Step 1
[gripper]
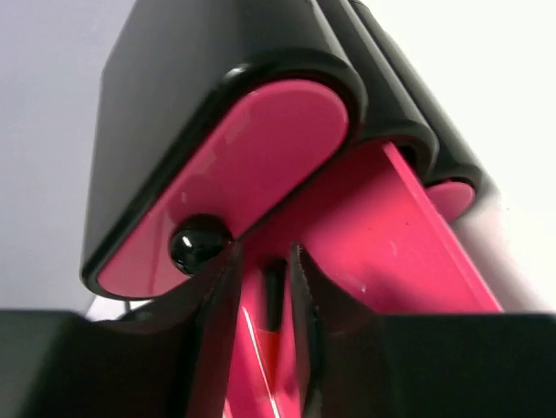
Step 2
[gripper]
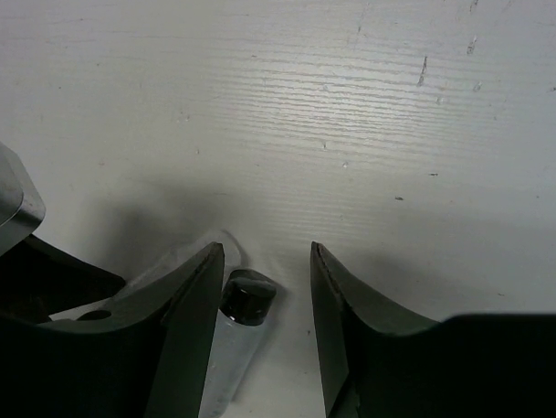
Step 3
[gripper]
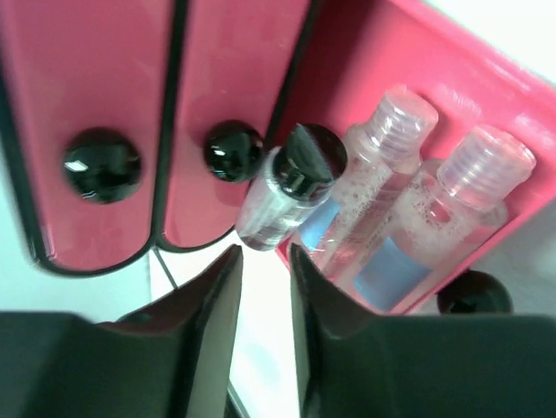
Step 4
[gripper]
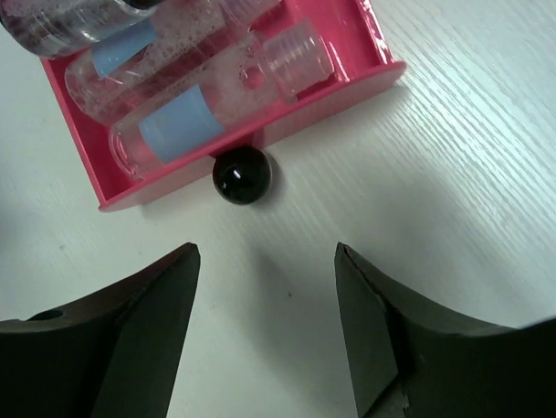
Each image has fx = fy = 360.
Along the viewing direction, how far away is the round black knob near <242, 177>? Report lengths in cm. 16.9 cm.
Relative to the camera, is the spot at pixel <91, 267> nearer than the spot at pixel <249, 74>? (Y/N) N.
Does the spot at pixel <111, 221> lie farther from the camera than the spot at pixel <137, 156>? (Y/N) Y.
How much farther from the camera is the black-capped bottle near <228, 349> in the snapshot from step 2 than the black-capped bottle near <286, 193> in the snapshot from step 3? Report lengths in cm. 4.4 cm.
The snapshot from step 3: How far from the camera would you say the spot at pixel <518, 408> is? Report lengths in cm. 2.9 cm.
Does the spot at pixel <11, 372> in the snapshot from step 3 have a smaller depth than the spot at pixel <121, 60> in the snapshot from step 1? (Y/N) Y.
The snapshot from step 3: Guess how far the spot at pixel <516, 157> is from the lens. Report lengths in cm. 12.5 cm.
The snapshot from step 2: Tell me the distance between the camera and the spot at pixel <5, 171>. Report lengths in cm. 10.8 cm.
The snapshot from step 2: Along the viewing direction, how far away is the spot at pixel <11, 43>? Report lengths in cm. 26.6 cm.
